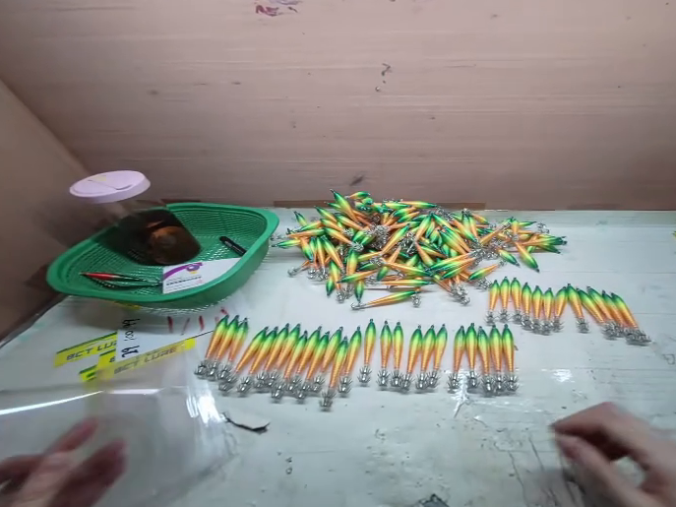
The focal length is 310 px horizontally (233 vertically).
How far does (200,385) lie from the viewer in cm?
39.5

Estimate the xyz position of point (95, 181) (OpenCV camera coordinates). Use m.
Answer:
(-0.324, -0.132, 0.476)

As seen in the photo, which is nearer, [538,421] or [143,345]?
[538,421]

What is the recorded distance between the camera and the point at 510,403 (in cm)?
32.1

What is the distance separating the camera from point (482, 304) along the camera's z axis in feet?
1.402

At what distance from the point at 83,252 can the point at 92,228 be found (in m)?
0.074

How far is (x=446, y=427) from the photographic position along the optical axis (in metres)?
0.315

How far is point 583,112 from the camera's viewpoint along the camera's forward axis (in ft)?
1.218

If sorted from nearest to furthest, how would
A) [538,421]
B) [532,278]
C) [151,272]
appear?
1. [538,421]
2. [532,278]
3. [151,272]

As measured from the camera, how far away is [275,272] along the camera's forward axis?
0.549 metres

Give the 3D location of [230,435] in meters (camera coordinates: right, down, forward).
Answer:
(-0.107, 0.248, 0.351)

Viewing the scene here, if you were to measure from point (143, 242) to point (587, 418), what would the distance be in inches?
26.06

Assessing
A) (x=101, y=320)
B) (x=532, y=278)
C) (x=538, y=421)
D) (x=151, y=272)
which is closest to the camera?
(x=538, y=421)

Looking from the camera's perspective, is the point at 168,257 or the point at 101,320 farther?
the point at 168,257

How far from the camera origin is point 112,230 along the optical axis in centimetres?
55.2

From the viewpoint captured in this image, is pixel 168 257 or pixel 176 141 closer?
pixel 176 141

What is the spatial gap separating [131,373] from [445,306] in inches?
16.17

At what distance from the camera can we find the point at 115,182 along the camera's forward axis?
0.466 m

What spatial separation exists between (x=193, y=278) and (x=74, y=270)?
166 millimetres

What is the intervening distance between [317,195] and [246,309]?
0.273 metres

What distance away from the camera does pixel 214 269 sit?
53.5 centimetres

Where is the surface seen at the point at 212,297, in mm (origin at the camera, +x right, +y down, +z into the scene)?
(-171, 80, 470)

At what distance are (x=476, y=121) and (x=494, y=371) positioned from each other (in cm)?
43.8
